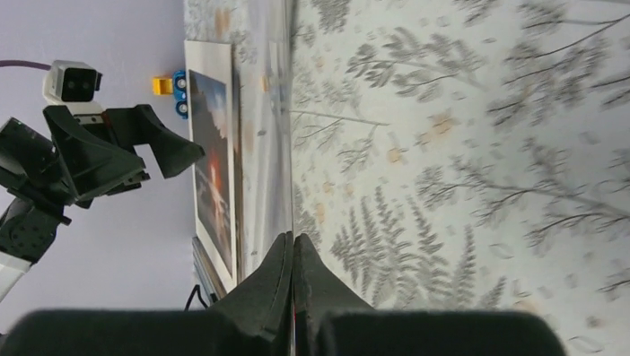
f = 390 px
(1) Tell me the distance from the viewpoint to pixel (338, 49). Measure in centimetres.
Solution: 27.5 cm
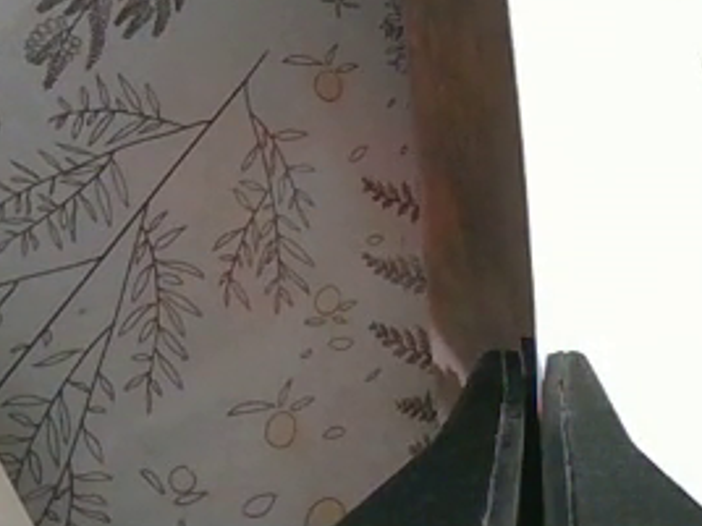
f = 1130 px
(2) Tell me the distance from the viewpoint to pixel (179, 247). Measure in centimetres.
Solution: 26.3 cm
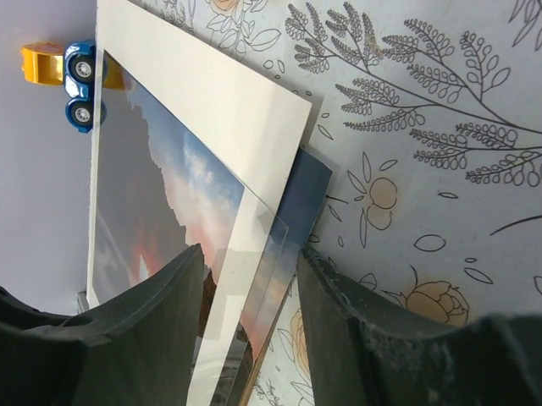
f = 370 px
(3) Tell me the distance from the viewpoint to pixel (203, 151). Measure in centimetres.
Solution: 20.6 cm
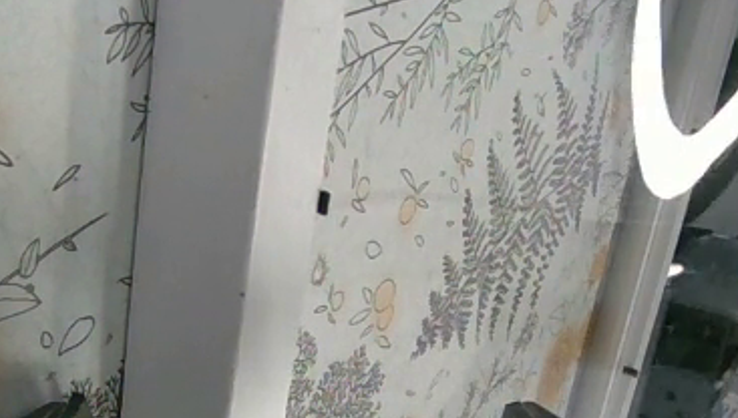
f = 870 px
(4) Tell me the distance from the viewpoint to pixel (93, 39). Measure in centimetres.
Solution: 13.4 cm
